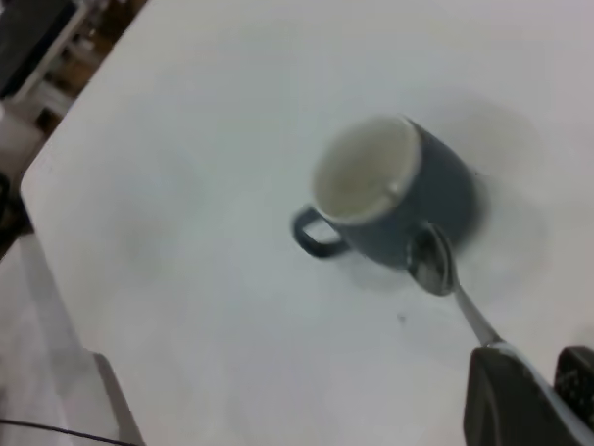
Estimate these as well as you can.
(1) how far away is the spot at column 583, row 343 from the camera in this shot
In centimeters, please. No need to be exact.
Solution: 33 cm
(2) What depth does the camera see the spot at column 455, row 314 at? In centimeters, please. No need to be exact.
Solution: 38 cm
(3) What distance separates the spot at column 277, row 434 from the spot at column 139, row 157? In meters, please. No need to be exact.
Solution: 0.40 m
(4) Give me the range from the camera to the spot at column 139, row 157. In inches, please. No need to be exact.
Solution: 28 in
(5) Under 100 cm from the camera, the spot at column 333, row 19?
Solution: yes
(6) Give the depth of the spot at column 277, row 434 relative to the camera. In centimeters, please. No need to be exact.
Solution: 44 cm
